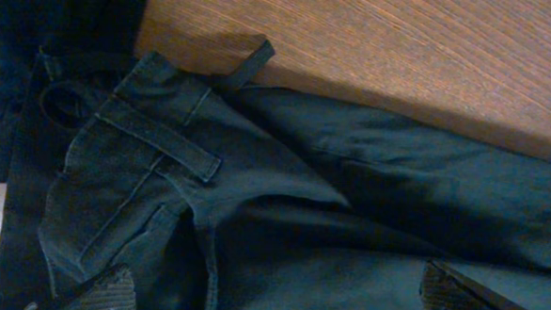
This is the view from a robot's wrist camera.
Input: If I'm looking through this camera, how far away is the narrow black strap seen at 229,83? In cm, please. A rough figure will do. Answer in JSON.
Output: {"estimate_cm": 23}
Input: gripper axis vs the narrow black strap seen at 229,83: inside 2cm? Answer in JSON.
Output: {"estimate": false}
